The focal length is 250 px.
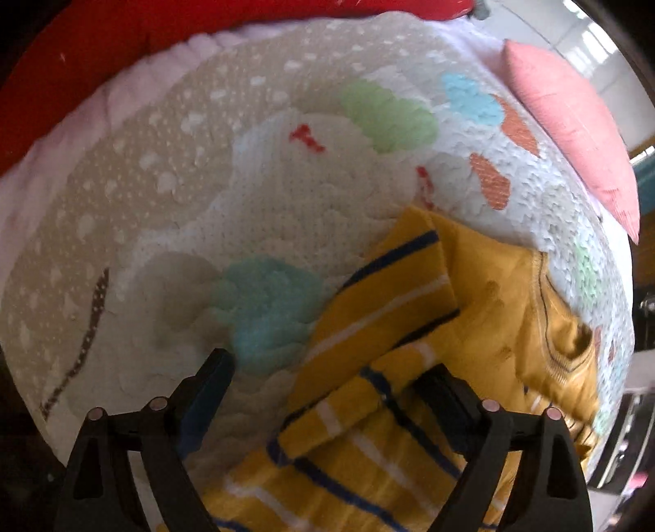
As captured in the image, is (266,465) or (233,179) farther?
(233,179)

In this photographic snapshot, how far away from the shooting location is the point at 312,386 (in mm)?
99

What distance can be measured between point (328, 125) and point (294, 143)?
2.9 centimetres

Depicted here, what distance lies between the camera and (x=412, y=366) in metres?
0.09

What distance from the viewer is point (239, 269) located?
0.11 m

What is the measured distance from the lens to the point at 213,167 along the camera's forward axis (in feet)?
0.39

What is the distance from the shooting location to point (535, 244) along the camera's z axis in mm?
162

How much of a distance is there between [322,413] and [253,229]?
0.09 metres

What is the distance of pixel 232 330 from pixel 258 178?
0.08 meters

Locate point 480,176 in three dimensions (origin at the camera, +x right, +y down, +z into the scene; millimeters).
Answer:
(129, -86, 164)

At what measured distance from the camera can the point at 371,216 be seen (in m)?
0.13

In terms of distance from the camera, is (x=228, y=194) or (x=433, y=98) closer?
(x=228, y=194)

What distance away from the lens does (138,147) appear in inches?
4.39

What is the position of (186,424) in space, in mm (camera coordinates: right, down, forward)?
(-43, 45, 62)

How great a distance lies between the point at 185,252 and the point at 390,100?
0.19m

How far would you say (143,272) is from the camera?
101 mm

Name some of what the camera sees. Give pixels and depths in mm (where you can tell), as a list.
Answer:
- pink pillow (573,135)
- yellow sweater (483,282)
- quilted bedspread (286,184): 126 mm
